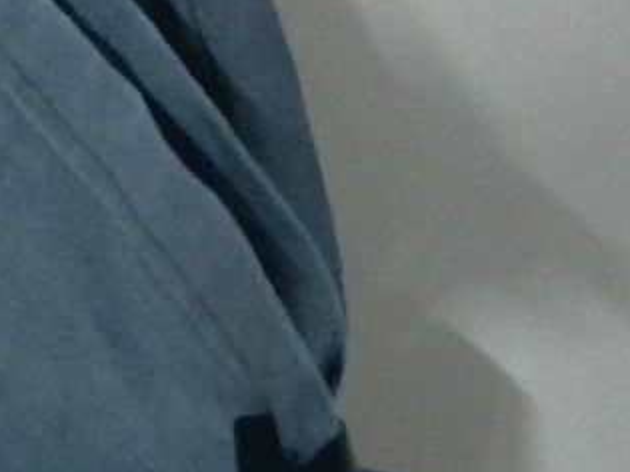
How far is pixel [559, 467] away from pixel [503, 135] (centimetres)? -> 7.2 cm
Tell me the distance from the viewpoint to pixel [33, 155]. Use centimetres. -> 18.2 cm
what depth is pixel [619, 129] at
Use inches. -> 7.8 in
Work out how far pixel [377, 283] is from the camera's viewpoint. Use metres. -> 0.208 m
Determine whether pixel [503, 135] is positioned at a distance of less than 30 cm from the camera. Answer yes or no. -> Yes
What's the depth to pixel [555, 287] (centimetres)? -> 20.4 cm
